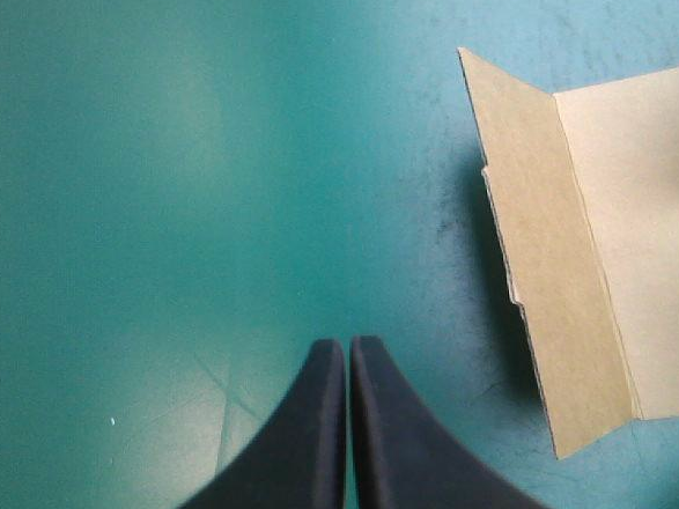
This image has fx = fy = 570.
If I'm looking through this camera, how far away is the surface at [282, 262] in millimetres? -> 338 millimeters.
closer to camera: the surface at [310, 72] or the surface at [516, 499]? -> The surface at [516, 499].
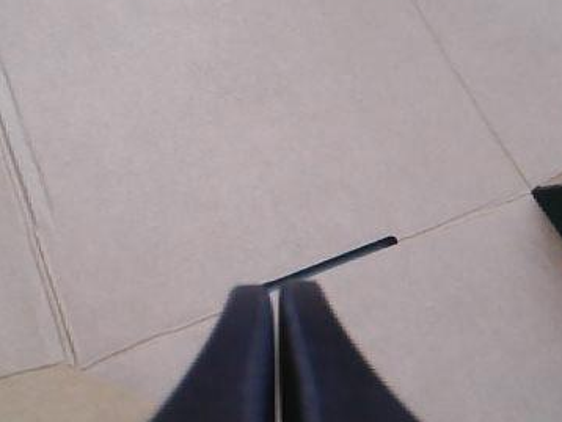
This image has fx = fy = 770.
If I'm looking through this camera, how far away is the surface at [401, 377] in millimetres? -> 273 millimeters.
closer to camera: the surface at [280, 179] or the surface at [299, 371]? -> The surface at [299, 371].
